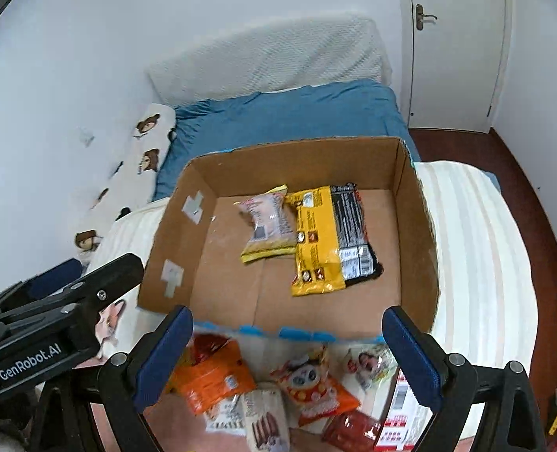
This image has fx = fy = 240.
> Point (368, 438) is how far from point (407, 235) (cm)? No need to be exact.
29
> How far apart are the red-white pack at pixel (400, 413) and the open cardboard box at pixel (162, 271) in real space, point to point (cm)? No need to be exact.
41
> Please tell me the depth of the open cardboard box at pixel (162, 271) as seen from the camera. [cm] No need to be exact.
36
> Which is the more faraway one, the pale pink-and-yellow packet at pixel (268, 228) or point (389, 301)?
pale pink-and-yellow packet at pixel (268, 228)
